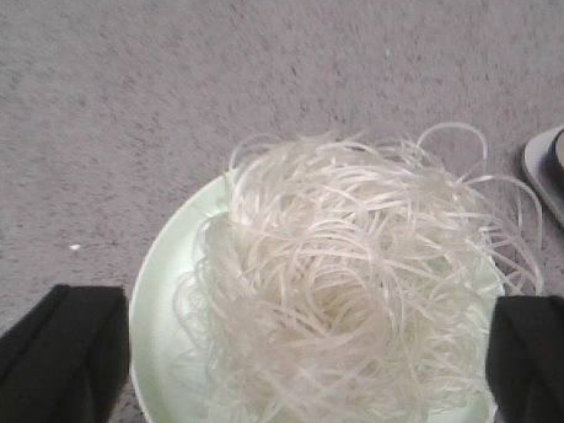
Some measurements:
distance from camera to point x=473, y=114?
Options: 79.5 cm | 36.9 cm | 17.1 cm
36.9 cm
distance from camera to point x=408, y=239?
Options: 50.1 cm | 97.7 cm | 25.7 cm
25.7 cm
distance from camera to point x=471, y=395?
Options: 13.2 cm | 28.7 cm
28.7 cm
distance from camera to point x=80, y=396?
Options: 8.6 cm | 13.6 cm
8.6 cm
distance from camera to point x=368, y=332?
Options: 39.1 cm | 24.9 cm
24.9 cm
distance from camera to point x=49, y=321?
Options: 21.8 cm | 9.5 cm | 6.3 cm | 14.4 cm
9.5 cm
